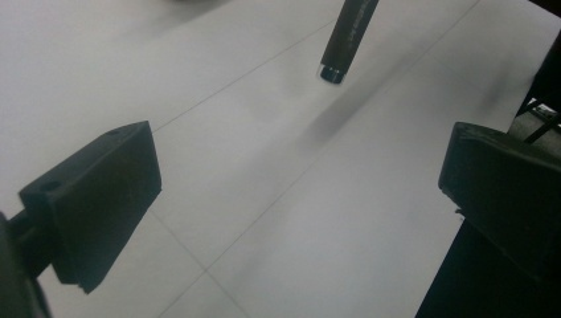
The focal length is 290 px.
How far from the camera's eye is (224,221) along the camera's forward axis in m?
0.177

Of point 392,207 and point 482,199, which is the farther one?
point 392,207

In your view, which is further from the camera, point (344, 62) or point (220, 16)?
point (220, 16)

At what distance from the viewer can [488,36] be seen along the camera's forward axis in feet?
1.145

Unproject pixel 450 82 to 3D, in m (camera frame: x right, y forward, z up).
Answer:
(0.173, 0.290, 0.078)

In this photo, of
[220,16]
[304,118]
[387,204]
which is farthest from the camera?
[220,16]

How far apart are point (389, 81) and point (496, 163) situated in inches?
8.70

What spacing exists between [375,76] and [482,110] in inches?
4.44

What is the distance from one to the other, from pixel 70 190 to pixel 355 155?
0.196m

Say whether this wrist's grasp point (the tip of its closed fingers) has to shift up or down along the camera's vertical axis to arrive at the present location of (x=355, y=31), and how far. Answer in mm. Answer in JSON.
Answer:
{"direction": "up", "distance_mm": 73}

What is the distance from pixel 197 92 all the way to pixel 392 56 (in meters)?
0.198

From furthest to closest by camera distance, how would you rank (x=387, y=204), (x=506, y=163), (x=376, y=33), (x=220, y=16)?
(x=376, y=33) → (x=220, y=16) → (x=387, y=204) → (x=506, y=163)

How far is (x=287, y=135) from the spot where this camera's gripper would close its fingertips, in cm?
11.1

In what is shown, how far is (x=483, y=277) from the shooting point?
7.67 inches

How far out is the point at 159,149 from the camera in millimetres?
192

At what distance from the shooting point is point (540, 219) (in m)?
0.061

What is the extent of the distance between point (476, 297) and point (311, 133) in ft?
0.515

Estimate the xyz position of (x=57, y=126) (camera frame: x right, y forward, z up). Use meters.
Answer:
(-0.145, 0.185, 0.021)

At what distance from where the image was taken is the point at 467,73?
0.304 metres

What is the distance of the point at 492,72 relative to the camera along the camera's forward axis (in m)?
0.314

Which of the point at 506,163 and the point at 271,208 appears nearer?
the point at 506,163

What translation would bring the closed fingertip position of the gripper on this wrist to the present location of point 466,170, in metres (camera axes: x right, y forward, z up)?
(0.047, -0.028, -0.008)

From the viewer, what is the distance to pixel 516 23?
0.377 meters

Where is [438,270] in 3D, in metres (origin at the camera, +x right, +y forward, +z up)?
(0.105, 0.190, -0.074)

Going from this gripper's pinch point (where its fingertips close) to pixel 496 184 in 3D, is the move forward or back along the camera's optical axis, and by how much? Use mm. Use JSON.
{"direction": "back", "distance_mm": 37}

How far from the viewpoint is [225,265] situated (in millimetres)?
166

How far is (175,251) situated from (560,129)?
1692mm
